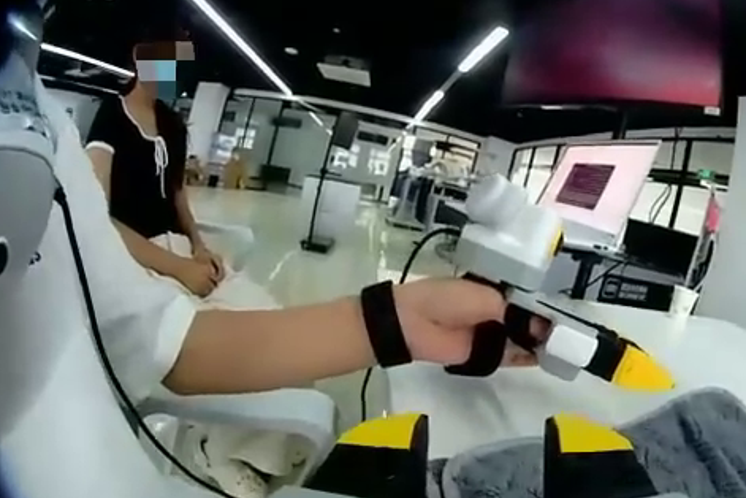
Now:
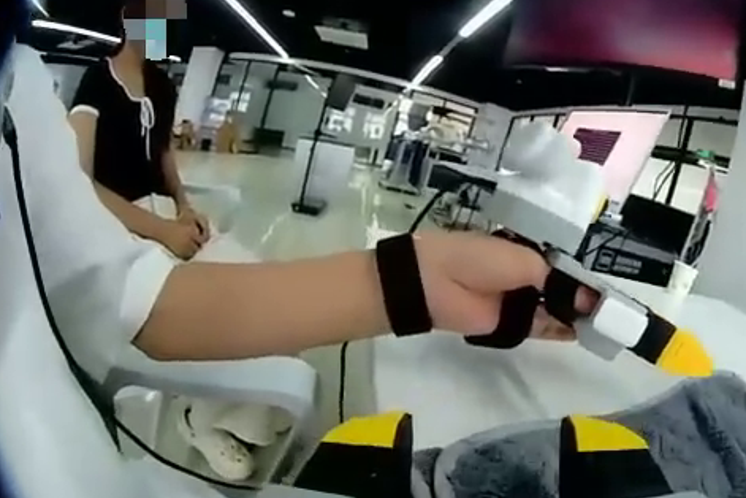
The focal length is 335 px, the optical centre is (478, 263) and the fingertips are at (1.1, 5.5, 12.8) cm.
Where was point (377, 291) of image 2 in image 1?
[363, 330]
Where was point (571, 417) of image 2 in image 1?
[555, 418]
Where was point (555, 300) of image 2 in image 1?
[515, 330]
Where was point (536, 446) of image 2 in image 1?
[531, 459]
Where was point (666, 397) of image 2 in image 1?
[655, 415]
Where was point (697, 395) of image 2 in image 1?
[686, 412]
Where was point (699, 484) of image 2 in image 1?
[682, 487]
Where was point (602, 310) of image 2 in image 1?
[553, 336]
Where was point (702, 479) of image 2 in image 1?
[685, 484]
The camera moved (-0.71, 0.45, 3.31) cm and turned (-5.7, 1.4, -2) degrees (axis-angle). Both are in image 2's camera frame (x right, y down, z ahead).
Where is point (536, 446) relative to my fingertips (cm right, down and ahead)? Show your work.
Match in image 1: (531, 459)
Lens distortion: too large to triangulate
Depth by eye ≈ 14.4 cm
Right of the camera ≈ 2.8 cm
Down from the camera ≈ 8.9 cm
Offset = (right, down, depth) - fingertips = (2.8, 8.9, 14.4) - (1.1, 5.5, 12.8) = (1.7, 3.4, 1.6) cm
Between the fingers? no
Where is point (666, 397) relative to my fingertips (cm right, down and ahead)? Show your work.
Match in image 1: (655, 415)
Lens distortion: large, but it mostly cancels out here
Corrected for the turn = (655, 415) rotated by (5.7, -1.4, 2) degrees = (633, 380)
Parallax in x = 633 - 666 = -33 px
Pixels from centre = 633 - 478 = 155 px
Depth = (focal length * move right - pixels from centre * move ahead) / parallax = (335 * (-0.71) - 155 * 3.31) / (-33) = (-237.85 - 513.05) / (-33) = -750.9 / (-33) = 22.8 cm
Right of the camera ≈ 15.4 cm
Down from the camera ≈ 10.9 cm
Offset = (right, down, depth) - fingertips = (15.4, 10.9, 22.8) - (1.1, 5.5, 12.8) = (14.3, 5.4, 10.0) cm
Between the fingers? no
